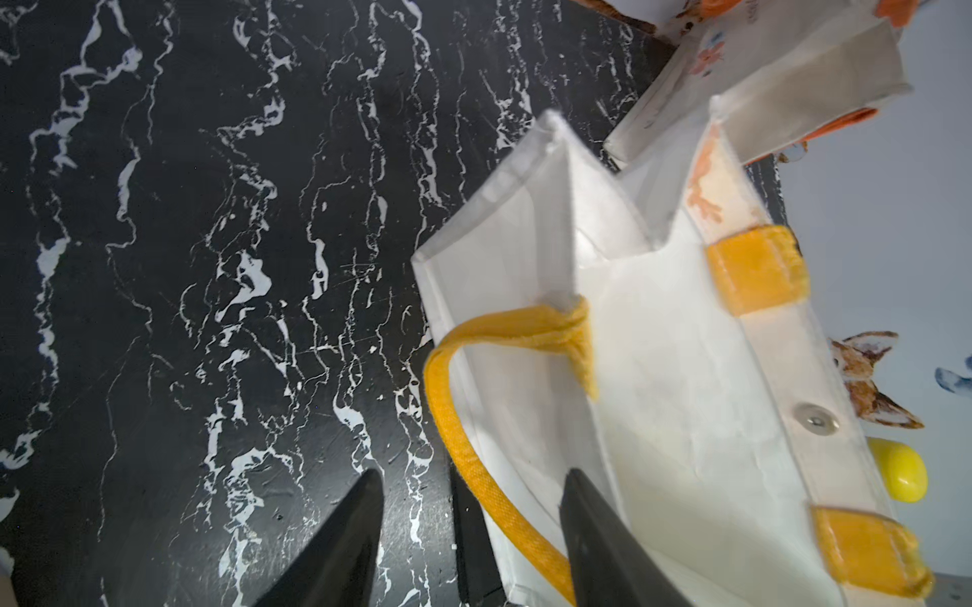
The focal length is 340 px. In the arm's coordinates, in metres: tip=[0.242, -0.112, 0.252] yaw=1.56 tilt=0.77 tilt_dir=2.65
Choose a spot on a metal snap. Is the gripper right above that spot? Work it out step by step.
Metal snap: pixel (815, 420)
Going straight down, the gripper lands at: (368, 405)
Error right in the picture ≈ 0.194 m
Error up in the picture ≈ 0.004 m
Picture right, in the arm's axes = (cos(yaw), sin(yaw)) = (cos(1.56), sin(1.56)) = (0.011, 1.000)
Picture up, in the arm's axes = (-sin(yaw), cos(yaw)) = (-1.000, 0.011)
Move = error right × picture right + error up × picture up = 0.194 × (0.011, 1.000) + 0.004 × (-1.000, 0.011) = (-0.002, 0.194) m
New position = tip + move = (0.242, -0.112) + (-0.002, 0.194) = (0.240, 0.082) m
Distance to move = √((-0.002)² + 0.194²) = 0.194 m
Lined up (within 0.02 m)? 0.194 ≥ 0.02, so no
